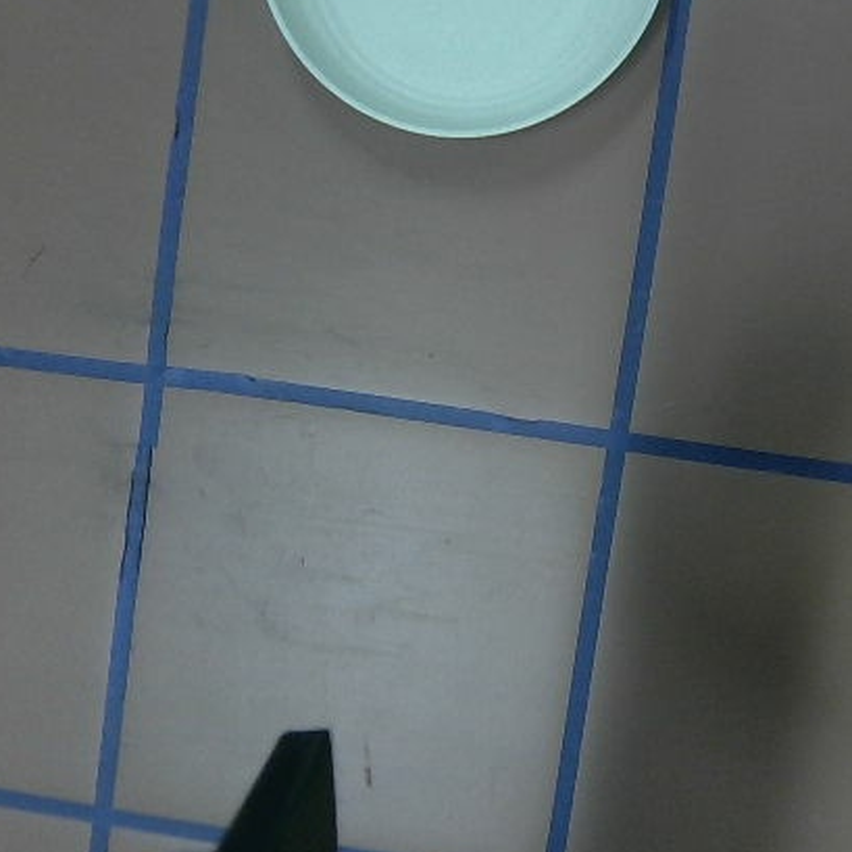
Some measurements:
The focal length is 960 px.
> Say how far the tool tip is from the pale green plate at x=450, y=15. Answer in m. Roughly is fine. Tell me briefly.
0.41 m.
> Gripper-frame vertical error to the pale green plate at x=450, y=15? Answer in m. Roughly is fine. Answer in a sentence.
The gripper should go 0.22 m up.
